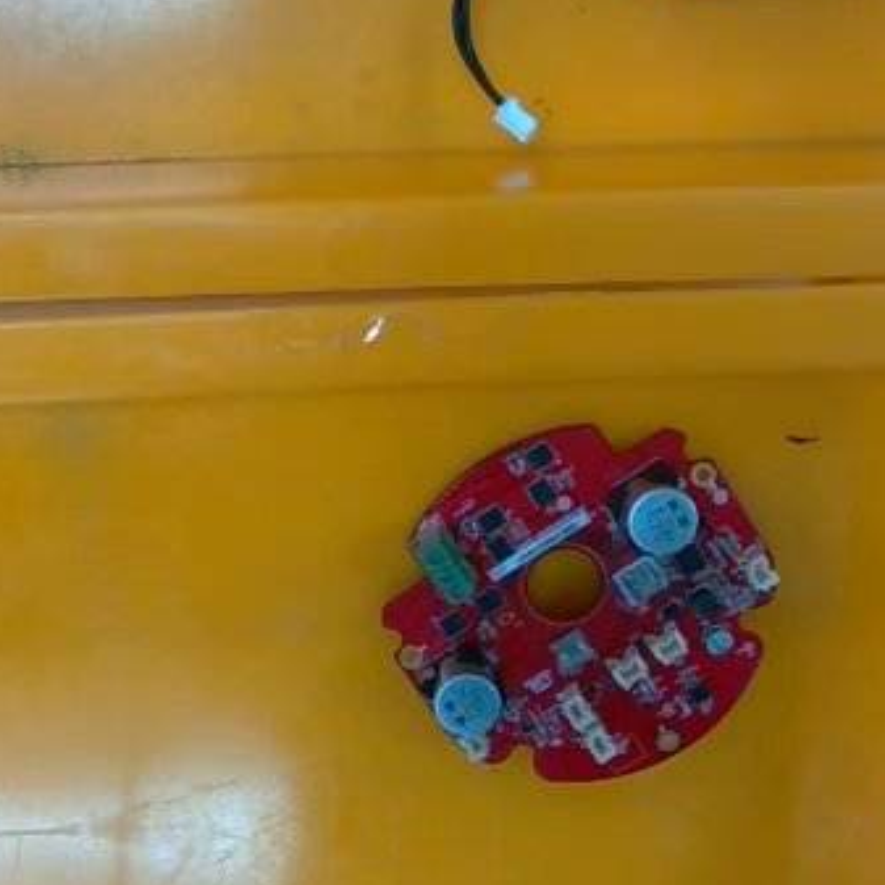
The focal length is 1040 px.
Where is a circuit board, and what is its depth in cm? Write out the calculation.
Location: (573, 602)
Edges: (429, 707), (740, 500)
Size in pixels = √((740 - 429)² + (707 - 500)²) = 374 px
Actual size ≈ 8.9 cm
Distance from the camera = focal length · actual size / size in pixels = 1040 · 8.9 / 374 = 24.7 cm
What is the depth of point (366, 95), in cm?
22.2
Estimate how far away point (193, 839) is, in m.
0.288
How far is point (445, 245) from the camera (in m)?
0.170
